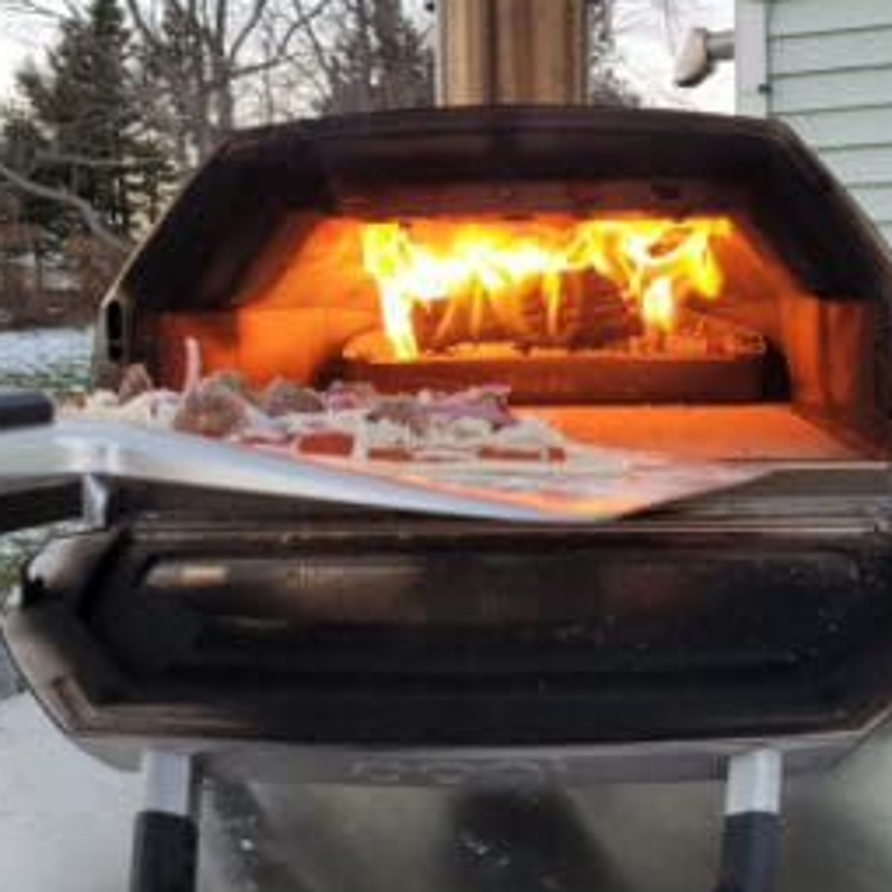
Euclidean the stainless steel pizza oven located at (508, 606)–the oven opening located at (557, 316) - 34.1 cm
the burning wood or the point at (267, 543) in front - the point at (267, 543)
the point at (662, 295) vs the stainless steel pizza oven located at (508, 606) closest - the stainless steel pizza oven located at (508, 606)
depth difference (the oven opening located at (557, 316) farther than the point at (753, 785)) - 39.1 cm
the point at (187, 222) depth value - 68.9 cm
